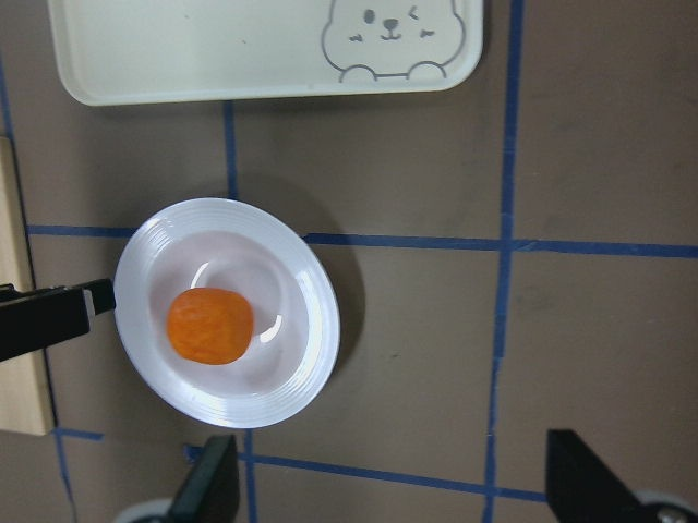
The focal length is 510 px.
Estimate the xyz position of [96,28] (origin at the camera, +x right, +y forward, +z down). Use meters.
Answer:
(-0.233, 0.462, -0.213)

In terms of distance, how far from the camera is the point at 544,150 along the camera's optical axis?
1.335 ft

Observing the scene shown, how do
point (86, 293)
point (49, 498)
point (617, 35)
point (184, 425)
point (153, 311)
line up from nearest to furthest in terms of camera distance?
point (86, 293)
point (617, 35)
point (153, 311)
point (184, 425)
point (49, 498)

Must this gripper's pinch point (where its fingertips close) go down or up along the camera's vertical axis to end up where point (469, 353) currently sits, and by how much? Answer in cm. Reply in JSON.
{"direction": "down", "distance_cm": 2.6}

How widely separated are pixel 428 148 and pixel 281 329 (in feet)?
0.71

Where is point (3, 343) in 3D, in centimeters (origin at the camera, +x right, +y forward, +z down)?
(-18.1, 26.3, 4.3)

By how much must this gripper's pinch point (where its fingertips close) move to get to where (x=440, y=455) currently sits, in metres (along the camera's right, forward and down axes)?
(0.074, 0.328, 0.130)

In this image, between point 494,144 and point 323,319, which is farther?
point 323,319

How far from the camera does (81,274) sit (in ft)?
1.74

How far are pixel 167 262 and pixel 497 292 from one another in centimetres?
30.4

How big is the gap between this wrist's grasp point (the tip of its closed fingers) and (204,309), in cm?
30.6

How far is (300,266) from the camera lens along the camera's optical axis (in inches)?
17.37

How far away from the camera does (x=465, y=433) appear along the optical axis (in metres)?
0.48

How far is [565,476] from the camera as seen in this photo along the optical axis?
134mm

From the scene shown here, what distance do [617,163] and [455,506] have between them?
34.9 cm

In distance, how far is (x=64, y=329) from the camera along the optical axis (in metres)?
0.30

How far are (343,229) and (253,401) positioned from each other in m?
0.19

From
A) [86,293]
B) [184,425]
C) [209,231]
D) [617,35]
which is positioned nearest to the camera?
[86,293]

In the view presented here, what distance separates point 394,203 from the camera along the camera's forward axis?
443mm

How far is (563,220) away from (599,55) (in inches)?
5.05

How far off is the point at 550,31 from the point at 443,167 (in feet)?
0.42

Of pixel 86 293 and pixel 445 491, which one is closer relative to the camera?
pixel 86 293

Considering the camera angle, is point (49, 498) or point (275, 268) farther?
point (49, 498)

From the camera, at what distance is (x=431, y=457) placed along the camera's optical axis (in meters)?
0.49

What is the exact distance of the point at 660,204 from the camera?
15.66 inches

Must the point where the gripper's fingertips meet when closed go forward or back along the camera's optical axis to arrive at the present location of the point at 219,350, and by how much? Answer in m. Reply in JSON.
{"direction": "forward", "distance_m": 0.279}

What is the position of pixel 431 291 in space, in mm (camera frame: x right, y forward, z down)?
(71, 453, 27)
